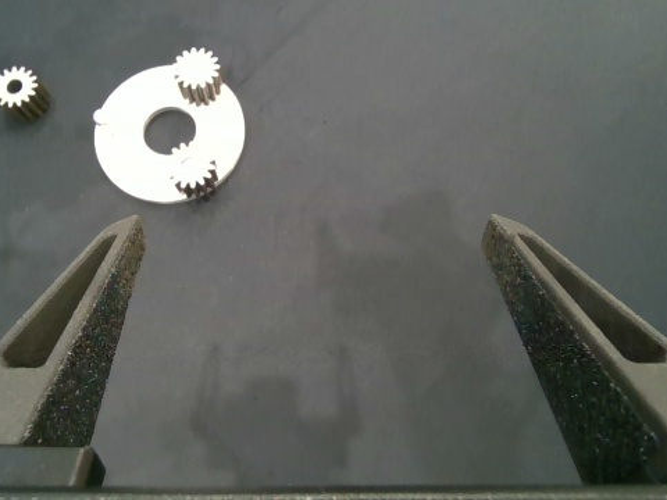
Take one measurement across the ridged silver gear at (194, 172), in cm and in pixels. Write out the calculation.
Real size ≈ 3.6 cm
Opposite edges: (193, 197), (195, 154)
Apparent size = √((195 − 193)² + (197 − 154)²) = 43 px
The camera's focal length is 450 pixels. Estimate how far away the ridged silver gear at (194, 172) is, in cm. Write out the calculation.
Depth = focal length × real size ÷ apparent size = 450 × 3.6 ÷ 43 = 37.7 cm
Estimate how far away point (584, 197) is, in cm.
39.7
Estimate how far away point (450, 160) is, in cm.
40.8
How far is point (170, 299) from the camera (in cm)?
38.0
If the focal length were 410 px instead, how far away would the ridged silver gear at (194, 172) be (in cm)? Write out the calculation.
Depth = focal length × real size ÷ apparent size = 410 × 3.6 ÷ 43 = 34.3 cm
